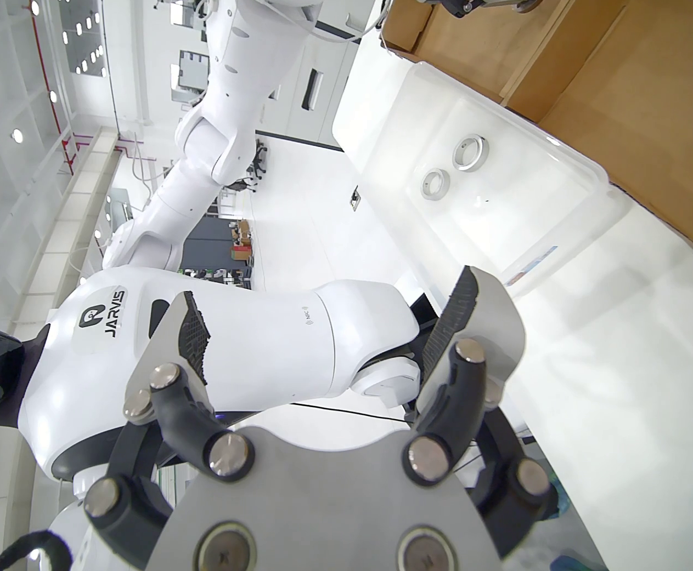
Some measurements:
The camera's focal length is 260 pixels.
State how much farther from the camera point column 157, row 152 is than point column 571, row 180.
4515 mm

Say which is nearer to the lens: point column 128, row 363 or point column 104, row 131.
point column 128, row 363

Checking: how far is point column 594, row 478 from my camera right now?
265 mm

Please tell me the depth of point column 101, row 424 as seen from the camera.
275 mm

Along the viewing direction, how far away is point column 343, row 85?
838 mm

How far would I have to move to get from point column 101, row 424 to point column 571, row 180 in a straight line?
589 mm

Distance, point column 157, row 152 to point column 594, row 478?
6694 mm

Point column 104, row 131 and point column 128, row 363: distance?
6590 mm

